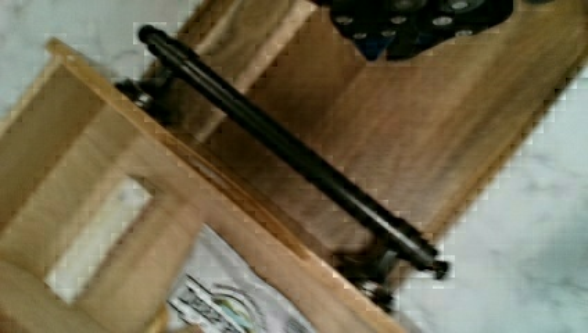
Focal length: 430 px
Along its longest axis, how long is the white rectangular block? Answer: around 11.6cm
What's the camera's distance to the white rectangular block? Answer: around 36.5cm
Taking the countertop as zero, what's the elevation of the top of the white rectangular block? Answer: around 5.9cm
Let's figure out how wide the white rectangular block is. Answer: around 2.8cm
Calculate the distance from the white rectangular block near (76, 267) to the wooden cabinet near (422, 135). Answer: around 32.0cm
